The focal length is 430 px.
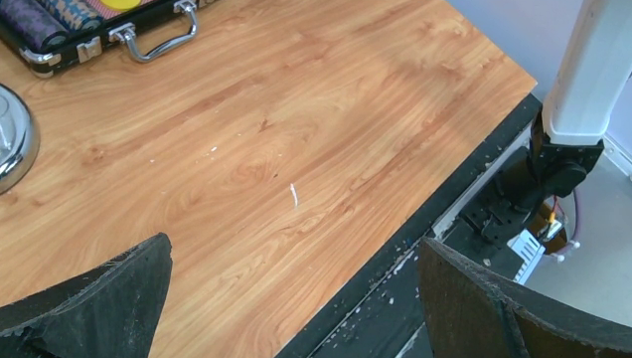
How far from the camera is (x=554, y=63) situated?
0.786 metres

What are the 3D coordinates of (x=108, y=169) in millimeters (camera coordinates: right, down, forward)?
(-214, -10, 433)

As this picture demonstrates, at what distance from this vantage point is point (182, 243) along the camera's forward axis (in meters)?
0.422

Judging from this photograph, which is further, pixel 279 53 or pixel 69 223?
pixel 279 53

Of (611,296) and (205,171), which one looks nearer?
(205,171)

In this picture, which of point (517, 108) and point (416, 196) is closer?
point (416, 196)

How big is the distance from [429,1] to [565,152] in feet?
1.425

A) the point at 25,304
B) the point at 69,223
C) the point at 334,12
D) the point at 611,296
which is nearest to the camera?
the point at 25,304

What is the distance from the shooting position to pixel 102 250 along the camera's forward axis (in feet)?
1.284

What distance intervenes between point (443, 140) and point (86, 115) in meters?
0.468

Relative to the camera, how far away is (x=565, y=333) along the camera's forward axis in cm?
7.4

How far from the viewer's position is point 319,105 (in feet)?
1.908

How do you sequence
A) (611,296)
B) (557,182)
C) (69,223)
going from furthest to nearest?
(611,296) > (557,182) > (69,223)

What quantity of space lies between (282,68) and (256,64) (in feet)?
0.119

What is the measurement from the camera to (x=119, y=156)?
44.4 centimetres

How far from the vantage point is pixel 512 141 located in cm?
69.3

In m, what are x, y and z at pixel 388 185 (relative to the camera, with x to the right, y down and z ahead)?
(0.091, 0.009, 0.554)

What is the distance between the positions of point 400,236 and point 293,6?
38.8cm

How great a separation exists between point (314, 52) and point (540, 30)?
1.400 feet

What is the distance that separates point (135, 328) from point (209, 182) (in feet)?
1.186

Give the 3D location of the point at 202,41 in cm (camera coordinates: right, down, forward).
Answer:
(-15.1, -18.2, 56.7)

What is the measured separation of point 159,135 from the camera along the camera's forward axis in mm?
473

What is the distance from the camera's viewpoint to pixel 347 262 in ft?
1.570
